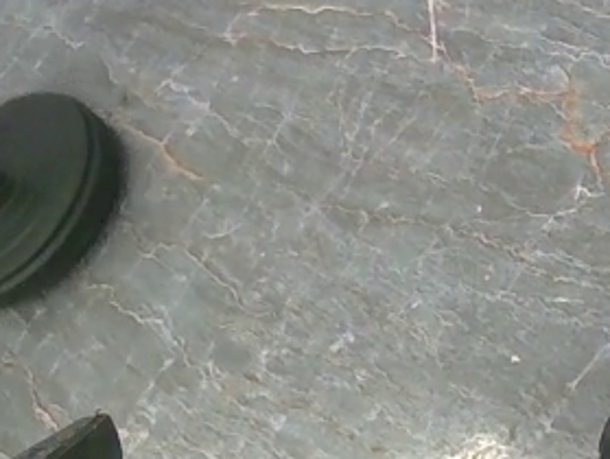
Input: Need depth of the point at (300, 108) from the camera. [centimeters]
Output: Roughly 38.7cm.
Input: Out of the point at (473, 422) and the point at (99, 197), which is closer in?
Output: The point at (473, 422).
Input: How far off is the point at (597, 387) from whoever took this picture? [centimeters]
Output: Roughly 28.1cm.
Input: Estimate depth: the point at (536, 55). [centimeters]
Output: Roughly 35.0cm.
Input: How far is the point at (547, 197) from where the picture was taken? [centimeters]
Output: Roughly 32.0cm.
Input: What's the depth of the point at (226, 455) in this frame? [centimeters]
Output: Roughly 32.7cm.
